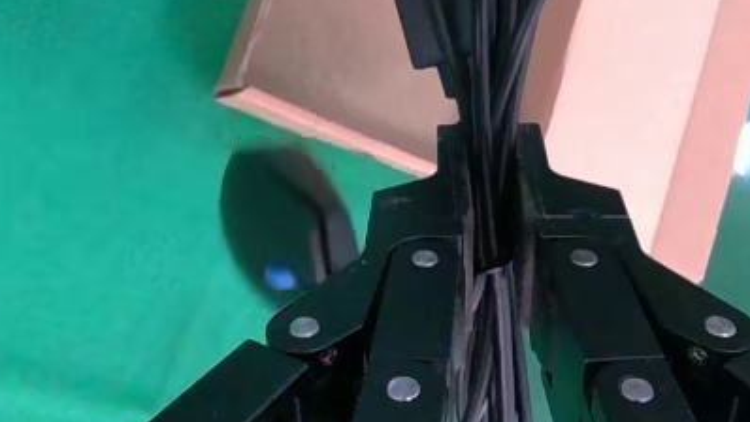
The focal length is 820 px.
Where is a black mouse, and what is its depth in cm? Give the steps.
Position in the image: (285, 213)
Edge pixels: (229, 247), (330, 185)
Apparent span = sqrt((330 - 229)^2 + (247 - 185)^2) = 119 px
Real span ≈ 6.5 cm
Distance = focal length * real span / apparent span = 820 * 6.5 / 119 = 44.8 cm
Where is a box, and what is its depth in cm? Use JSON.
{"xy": [656, 27], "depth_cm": 56.1}
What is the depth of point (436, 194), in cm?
13.2
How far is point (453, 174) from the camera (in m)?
0.139
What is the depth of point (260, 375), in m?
0.093
